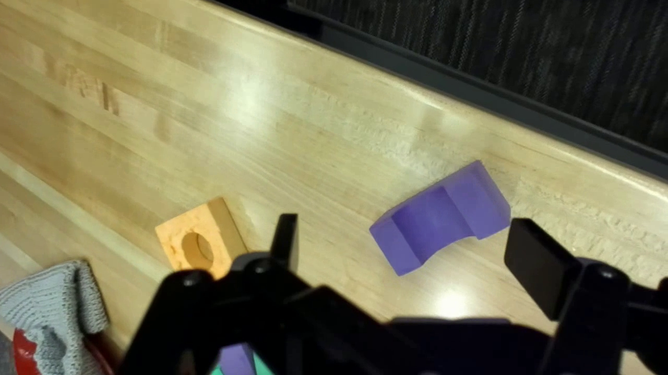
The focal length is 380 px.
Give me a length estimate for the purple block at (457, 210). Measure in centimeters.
~8.1 cm
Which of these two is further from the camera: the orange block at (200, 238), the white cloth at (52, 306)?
the white cloth
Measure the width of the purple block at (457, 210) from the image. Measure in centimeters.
~3.8 cm
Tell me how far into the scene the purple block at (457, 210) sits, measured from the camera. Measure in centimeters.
~23.6 cm
